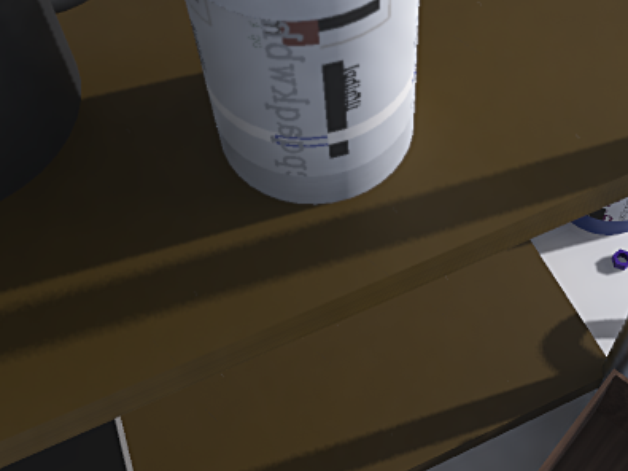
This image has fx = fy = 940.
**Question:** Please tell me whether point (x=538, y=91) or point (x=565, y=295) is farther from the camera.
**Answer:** point (x=565, y=295)

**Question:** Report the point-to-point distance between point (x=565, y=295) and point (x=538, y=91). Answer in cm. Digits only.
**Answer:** 21

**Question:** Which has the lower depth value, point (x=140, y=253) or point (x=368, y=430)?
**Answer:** point (x=140, y=253)

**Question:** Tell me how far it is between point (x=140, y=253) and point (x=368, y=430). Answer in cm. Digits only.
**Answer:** 21

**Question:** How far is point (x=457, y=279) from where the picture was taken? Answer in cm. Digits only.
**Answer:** 50

